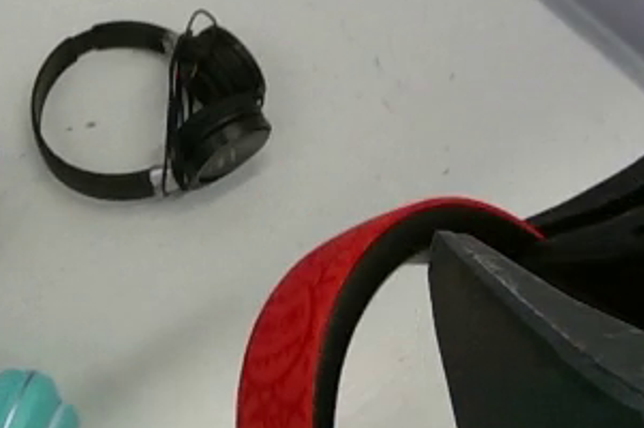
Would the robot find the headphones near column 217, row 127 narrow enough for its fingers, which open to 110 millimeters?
No
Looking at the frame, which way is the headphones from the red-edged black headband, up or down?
up
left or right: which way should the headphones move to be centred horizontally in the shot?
right
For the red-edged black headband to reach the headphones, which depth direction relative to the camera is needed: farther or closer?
farther
